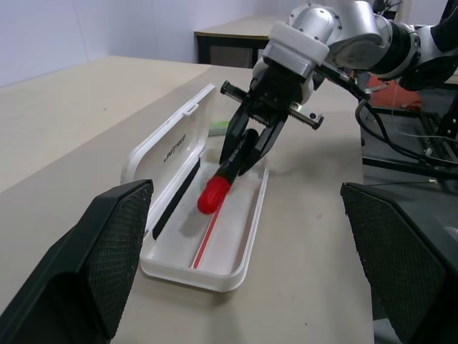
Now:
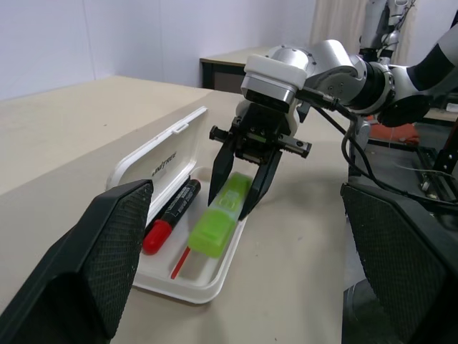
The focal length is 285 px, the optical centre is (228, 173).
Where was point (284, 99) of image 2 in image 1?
[302, 72]
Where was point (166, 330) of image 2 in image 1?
[194, 321]
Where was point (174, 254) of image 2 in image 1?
[192, 242]
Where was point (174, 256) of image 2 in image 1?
[193, 243]
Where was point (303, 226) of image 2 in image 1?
[321, 204]
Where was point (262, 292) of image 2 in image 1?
[287, 275]
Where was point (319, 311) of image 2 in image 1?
[347, 292]
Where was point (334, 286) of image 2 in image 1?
[359, 265]
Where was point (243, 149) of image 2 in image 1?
moved
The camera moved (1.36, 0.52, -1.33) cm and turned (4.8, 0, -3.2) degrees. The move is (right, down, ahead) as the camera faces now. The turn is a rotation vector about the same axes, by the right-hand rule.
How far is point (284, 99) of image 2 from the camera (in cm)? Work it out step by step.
In image 1: (302, 72)
Lens distortion: small
Without the rotation = (302, 72) rotated by (-4.8, 0, 3.2) degrees = (305, 102)
Disparity in x = 305 - 284 = 21 px
Pixels from centre = 305 - 228 = 77 px
Depth = (focal length · move right - pixels from centre · move ahead) / disparity = (285 · 1.36 - 77 · (-1.33)) / 21 = (387.6 - (-102.41)) / 21 = 490.01 / 21 = 23.3 cm
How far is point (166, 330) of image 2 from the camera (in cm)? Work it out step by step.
In image 1: (194, 321)
Lens distortion: small
Without the rotation = (194, 321) rotated by (-4.8, 0, 3.2) degrees = (183, 350)
Disparity in y = 350 - 330 = 20 px
Pixels from centre = 350 - 173 = 177 px
Depth = (focal length · move down - pixels from centre · move ahead) / disparity = (285 · 0.52 - 177 · (-1.33)) / 20 = (148.2 - (-235.41)) / 20 = 383.61 / 20 = 19.2 cm
